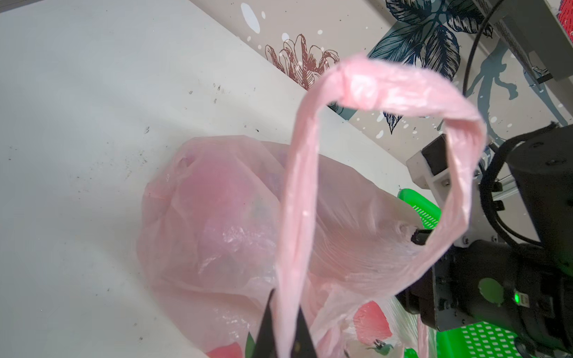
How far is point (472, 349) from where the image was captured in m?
0.430

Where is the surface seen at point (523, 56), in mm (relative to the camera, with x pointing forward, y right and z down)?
(421, 422, -206)

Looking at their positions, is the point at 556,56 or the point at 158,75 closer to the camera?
the point at 158,75

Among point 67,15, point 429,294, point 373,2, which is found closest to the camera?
point 429,294

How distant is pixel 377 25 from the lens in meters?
0.539

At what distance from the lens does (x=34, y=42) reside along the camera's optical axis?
0.256m

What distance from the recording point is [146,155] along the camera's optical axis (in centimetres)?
27.0

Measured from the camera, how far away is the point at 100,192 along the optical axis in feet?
0.735

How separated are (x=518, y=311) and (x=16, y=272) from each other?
13.45 inches

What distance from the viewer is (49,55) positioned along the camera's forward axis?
259mm

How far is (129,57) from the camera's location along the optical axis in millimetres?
327

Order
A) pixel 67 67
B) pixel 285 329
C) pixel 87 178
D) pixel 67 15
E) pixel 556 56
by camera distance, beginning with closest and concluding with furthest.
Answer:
pixel 285 329 < pixel 87 178 < pixel 67 67 < pixel 67 15 < pixel 556 56

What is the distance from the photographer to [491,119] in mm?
681

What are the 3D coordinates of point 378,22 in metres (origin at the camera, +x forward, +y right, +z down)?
(0.536, 0.214, -0.341)

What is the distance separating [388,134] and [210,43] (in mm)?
560

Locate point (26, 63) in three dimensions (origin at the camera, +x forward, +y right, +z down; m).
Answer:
(0.240, -0.280, -0.117)

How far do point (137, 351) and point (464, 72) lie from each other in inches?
31.47

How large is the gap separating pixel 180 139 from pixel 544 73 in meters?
0.638

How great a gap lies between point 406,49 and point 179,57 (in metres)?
0.522

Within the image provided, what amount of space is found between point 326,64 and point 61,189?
0.577 meters

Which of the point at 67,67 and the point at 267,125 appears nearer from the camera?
the point at 67,67

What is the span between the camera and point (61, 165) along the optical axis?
21.5cm

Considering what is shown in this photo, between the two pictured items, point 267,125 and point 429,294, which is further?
point 267,125
